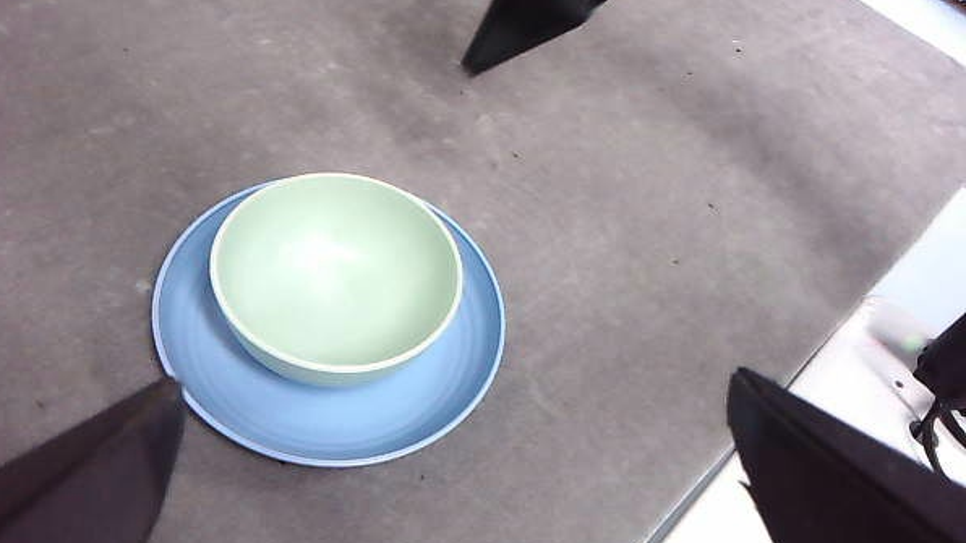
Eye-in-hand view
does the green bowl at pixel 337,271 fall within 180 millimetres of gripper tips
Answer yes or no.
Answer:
no
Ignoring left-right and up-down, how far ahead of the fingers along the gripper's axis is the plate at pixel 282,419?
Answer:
The plate at pixel 282,419 is 227 millimetres ahead.
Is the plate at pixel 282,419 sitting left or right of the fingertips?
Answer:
Confirmed: left.
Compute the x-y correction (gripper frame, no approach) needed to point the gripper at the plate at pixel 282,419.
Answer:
The alignment correction needed for the plate at pixel 282,419 in the gripper's own frame is 96 millimetres to the left and 169 millimetres down.
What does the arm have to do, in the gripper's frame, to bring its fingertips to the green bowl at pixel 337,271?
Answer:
It's 79 millimetres to the left, 127 millimetres down and 324 millimetres forward in the gripper's frame.
